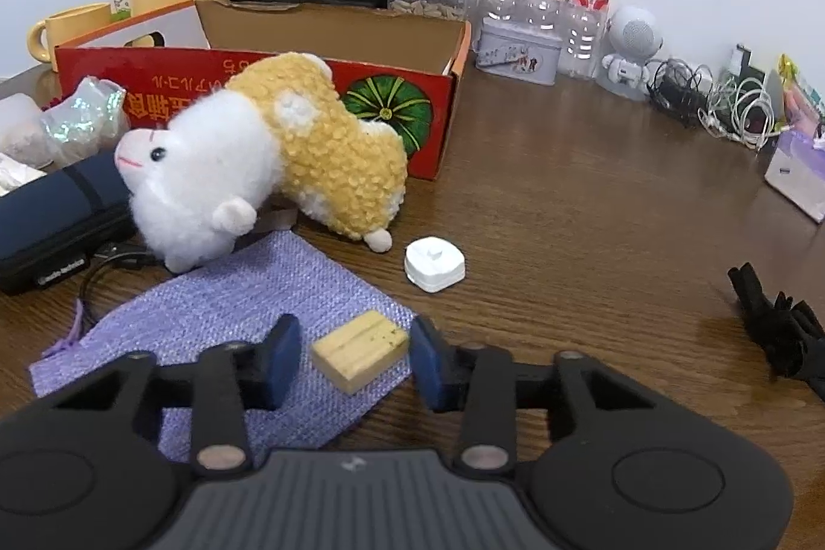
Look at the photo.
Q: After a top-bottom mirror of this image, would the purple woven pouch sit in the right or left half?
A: left
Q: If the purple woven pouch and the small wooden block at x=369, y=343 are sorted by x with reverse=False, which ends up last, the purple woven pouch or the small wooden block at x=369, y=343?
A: the small wooden block
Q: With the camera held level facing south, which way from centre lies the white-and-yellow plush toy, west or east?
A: east
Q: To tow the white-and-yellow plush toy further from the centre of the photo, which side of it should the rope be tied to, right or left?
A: left
